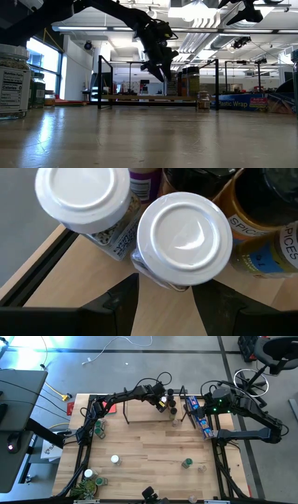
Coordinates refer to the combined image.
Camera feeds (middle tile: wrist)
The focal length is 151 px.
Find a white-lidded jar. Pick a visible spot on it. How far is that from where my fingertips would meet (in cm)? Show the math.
Where the fingertips would meet: pixel (164, 279), depth: about 11.0 cm
White-lidded jar: pixel (184, 238), depth: about 6.6 cm
Ahead = object depth - fingertip depth = 6.6 - 11.0 = -4.4 cm
Right of the fingertips: about 0.5 cm
Down from the fingertips: about -2.6 cm
Total distance = sqrt(ahead^2 + right^2 + down^2) = sqrt((-4.4)^2 + 0.5^2 + (-2.6)^2) = 5.1 cm
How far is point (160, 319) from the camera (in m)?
0.16
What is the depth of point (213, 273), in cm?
6.5
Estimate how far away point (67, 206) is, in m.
0.06
